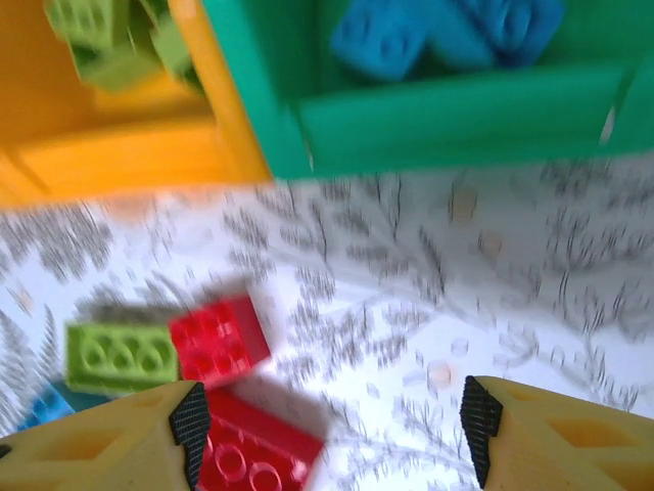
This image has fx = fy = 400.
Would turning the camera left swing it away from or toward the lime lego @ 121,358?
toward
Which vertical rule-of-thirds line is the lime lego @ 121,358 farther from: left or right?
right
Which side of the green bin @ 450,123 would you tap to send it away from the middle of the picture, right or left?
left
